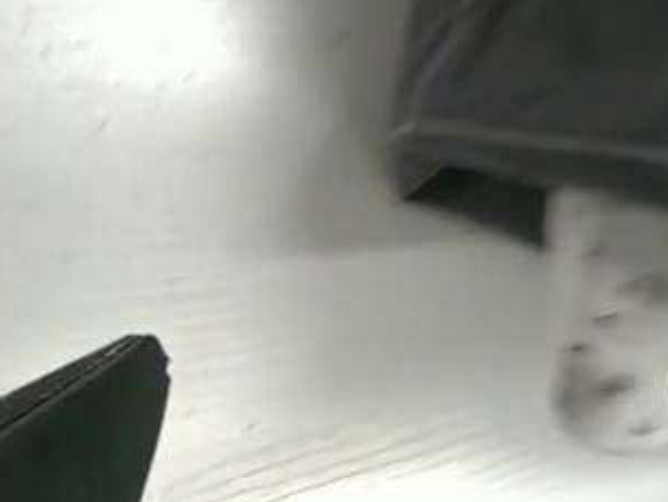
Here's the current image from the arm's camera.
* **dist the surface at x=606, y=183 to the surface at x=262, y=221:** 9.9cm
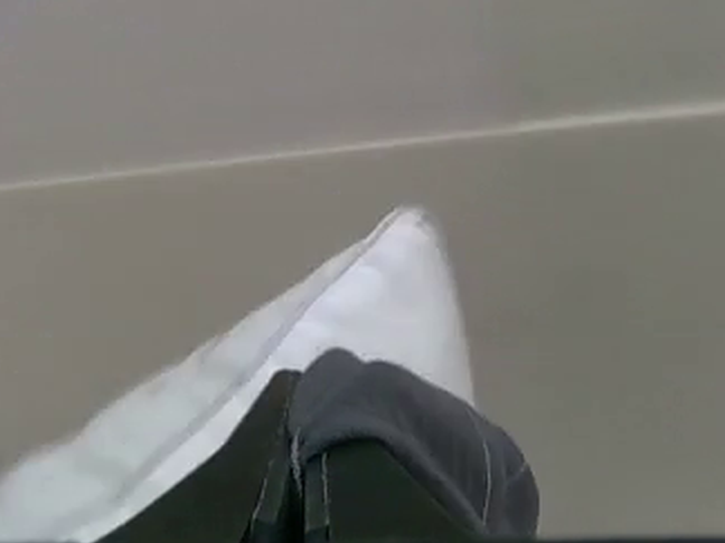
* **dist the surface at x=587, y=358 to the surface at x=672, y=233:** 11.8cm
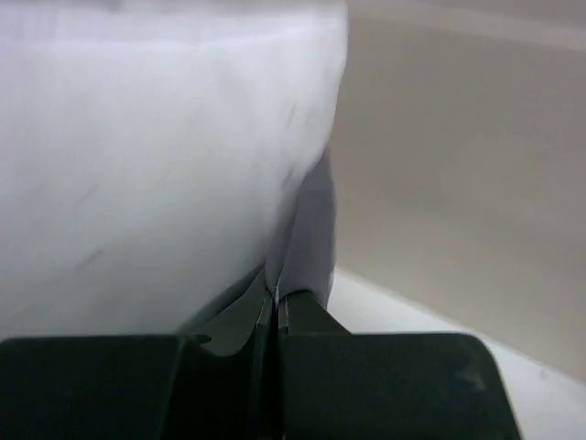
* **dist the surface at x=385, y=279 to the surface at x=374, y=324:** 11.6cm
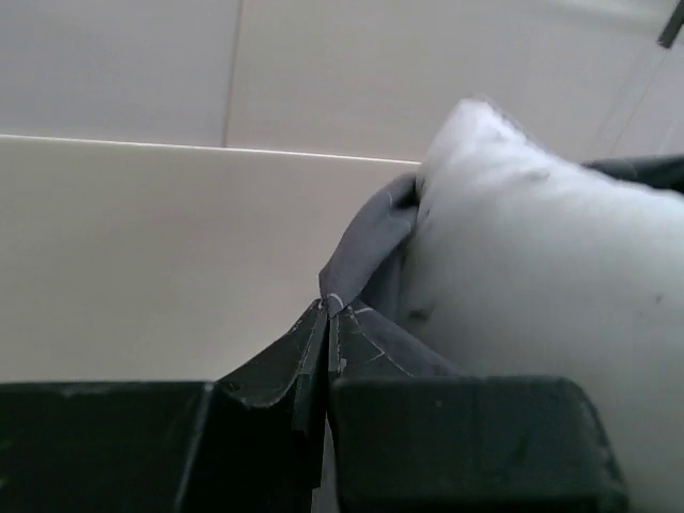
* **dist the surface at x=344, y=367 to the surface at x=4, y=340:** 52.5cm
